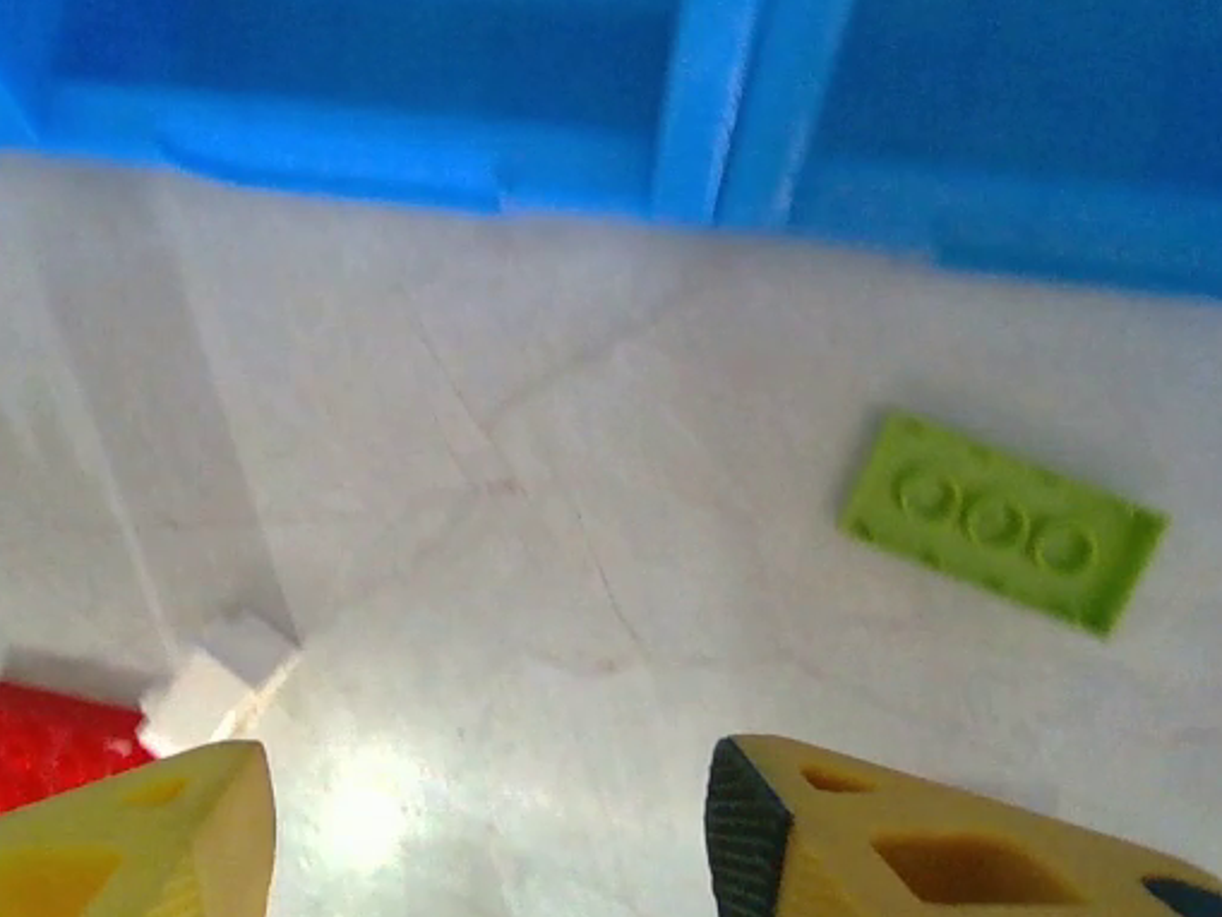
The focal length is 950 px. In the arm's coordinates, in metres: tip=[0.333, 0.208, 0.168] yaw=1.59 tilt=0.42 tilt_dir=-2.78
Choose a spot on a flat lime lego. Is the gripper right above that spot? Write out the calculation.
Flat lime lego: at (999, 522)
Spot straight below the gripper: (577, 533)
Gap right in the image ≈ 0.099 m
Gap up in the image ≈ 0.005 m
Image right, in the arm's axes = (cos(yaw), sin(yaw)) = (cos(1.59), sin(1.59)) = (-0.019, 1.000)
Image up, in the arm's axes = (-sin(yaw), cos(yaw)) = (-1.000, -0.019)
Move = gap right × image right + gap up × image up = 0.099 × (-0.019, 1.000) + 0.005 × (-1.000, -0.019) = (-0.007, 0.099) m
Goal = tip + move = (0.333, 0.208) + (-0.007, 0.099) = (0.326, 0.307) m
Length of the move = √((-0.007)² + 0.099²) = 0.099 m
Lined up (within 0.02 m)? 0.099 ≥ 0.02, so no
